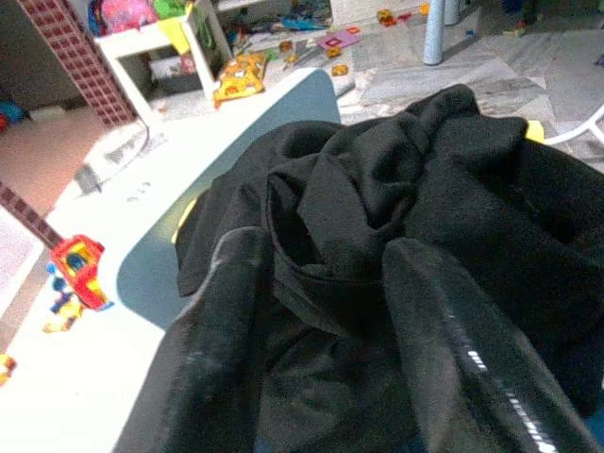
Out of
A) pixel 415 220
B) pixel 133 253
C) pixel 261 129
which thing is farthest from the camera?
pixel 261 129

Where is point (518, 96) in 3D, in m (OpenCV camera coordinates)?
(0.795, -0.479, 1.404)

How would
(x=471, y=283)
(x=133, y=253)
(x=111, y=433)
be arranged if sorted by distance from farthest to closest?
(x=111, y=433), (x=133, y=253), (x=471, y=283)

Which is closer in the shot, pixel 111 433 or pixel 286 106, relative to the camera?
pixel 286 106

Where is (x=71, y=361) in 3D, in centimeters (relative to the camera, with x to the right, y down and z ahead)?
(-63.3, 37.0, 103.2)

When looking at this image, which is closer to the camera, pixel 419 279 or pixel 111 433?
pixel 419 279

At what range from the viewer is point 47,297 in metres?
1.220

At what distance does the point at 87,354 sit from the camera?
1.034 metres

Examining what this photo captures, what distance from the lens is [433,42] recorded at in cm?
161.1

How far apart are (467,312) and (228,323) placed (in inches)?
1.57

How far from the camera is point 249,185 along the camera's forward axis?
0.216 m

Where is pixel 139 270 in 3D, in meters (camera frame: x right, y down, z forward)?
(-0.141, 0.038, 0.326)

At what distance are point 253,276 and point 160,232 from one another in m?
0.287

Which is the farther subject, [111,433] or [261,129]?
[111,433]

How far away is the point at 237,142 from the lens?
396 millimetres

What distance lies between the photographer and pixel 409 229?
130 millimetres

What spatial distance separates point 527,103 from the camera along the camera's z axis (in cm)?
136.9

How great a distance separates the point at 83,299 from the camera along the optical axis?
1.080 meters

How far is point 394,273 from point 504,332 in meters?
0.035

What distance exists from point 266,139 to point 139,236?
0.469ft

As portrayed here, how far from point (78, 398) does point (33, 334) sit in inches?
12.41

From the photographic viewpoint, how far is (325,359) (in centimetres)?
17.4

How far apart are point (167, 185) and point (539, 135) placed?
12.81 inches
